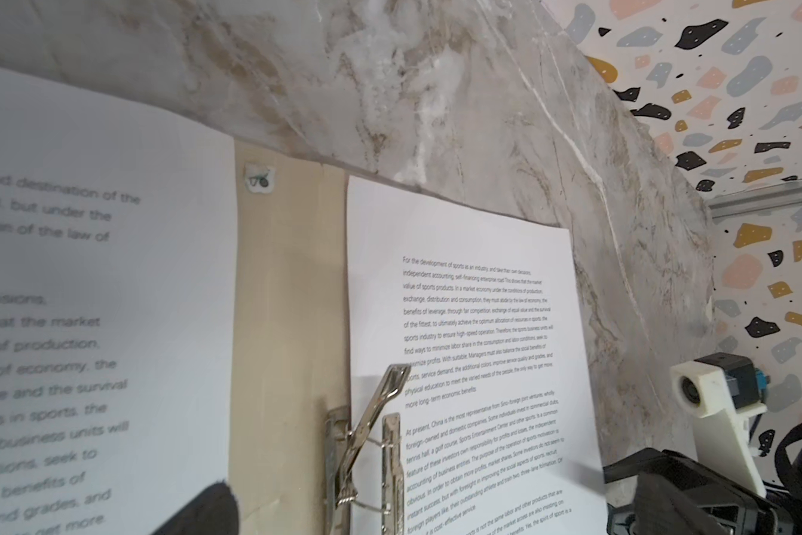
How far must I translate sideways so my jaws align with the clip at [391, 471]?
18 millimeters left

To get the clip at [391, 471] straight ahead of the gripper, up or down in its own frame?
down

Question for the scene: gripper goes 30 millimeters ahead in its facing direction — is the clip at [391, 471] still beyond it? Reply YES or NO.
YES

